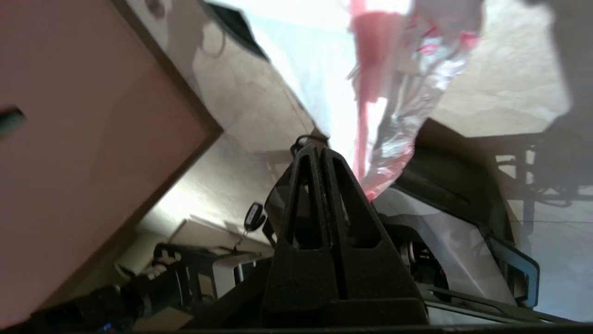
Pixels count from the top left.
Q: What distance separates pixel [205, 99] from the camera? Answer in cm. No need to be exact.
A: 89 cm
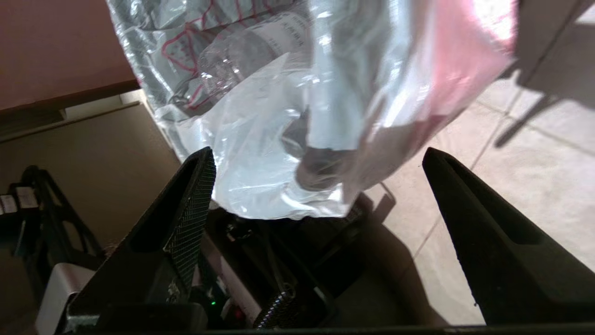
Q: What distance separates pixel [313, 267] from the camera? Answer in cm. No need to be exact.
A: 43 cm
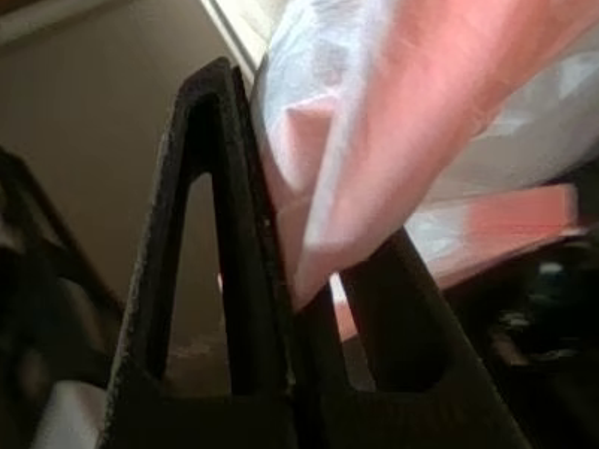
Q: What distance separates pixel [94, 105] from the camera? Answer in cm. No need to be exact.
A: 144 cm
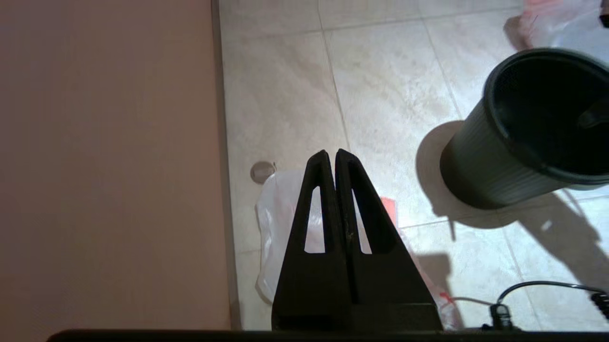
Q: What distance separates pixel [264, 43] from the camera? Answer in cm. No need to be exact.
A: 95 cm
